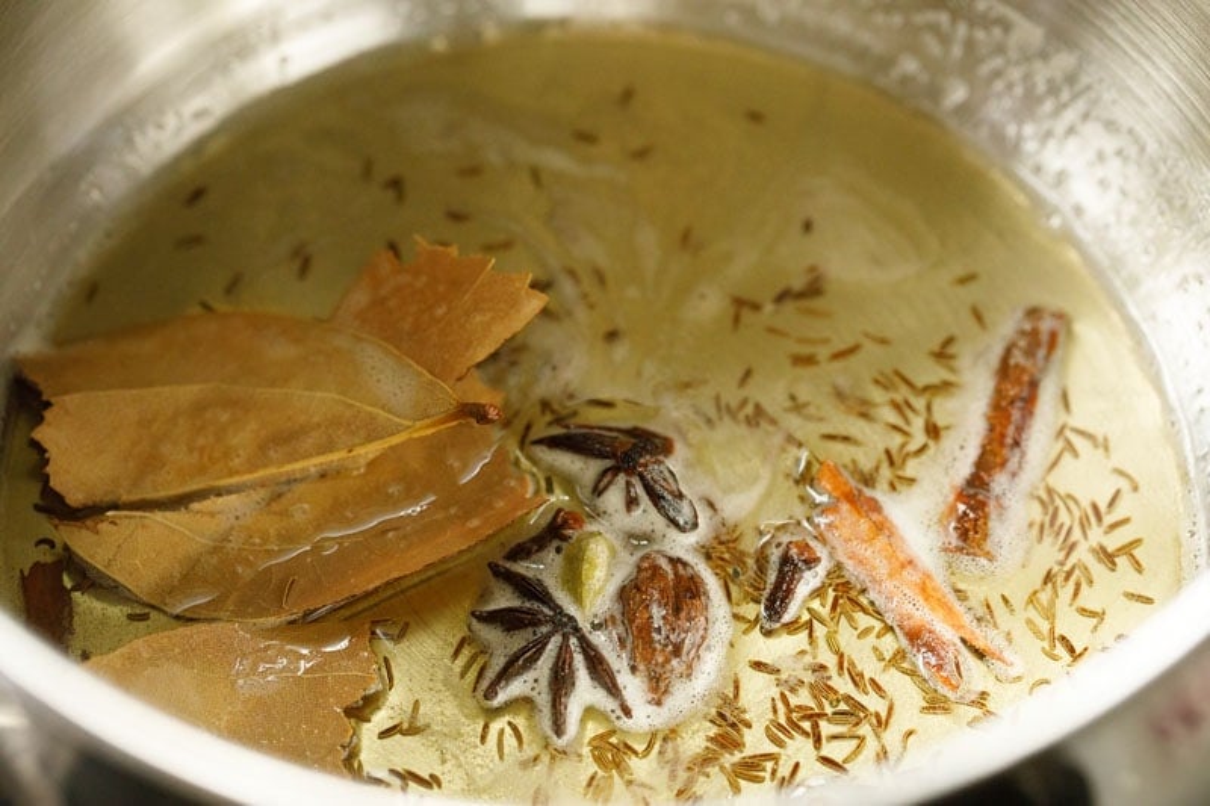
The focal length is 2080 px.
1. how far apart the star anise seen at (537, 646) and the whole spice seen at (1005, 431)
8.4 cm
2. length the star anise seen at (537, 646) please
3.0 cm
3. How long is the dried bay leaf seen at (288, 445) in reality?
6.9 cm
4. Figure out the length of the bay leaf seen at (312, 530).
6.7 cm
